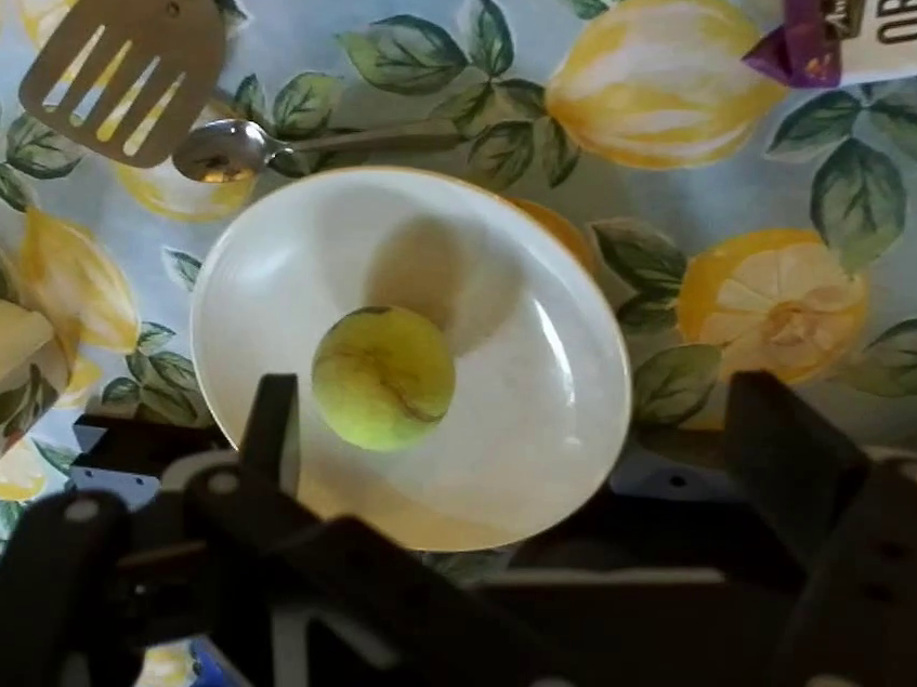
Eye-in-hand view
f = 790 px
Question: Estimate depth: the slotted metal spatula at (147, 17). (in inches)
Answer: Estimated at 13.5 in.

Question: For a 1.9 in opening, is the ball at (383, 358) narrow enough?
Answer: No.

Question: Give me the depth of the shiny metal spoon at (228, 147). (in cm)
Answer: Close to 35.8 cm.

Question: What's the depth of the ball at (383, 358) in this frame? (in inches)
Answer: Close to 13.4 in.

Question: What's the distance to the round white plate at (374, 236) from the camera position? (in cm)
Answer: About 37.1 cm.

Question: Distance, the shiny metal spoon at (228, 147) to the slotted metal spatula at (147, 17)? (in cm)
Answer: Roughly 6.4 cm.

